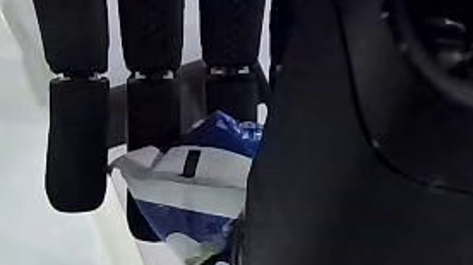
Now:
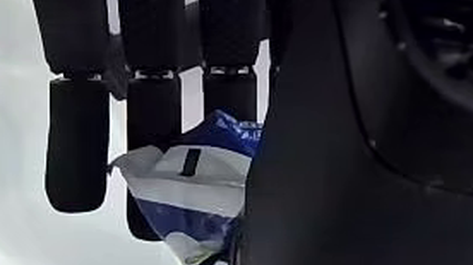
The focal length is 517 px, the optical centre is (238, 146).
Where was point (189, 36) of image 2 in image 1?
moved
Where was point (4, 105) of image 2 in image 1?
out of view
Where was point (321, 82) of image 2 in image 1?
on the gripper
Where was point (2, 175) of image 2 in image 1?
out of view
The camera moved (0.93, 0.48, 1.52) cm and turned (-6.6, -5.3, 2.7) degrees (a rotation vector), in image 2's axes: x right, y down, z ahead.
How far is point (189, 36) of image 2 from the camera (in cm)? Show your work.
Match in image 1: it moved, so can't triangulate
Depth by eye ≈ 13.5 cm
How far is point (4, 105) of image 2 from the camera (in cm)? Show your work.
Match in image 1: out of view, so can't triangulate
Depth by eye ≈ 41.7 cm
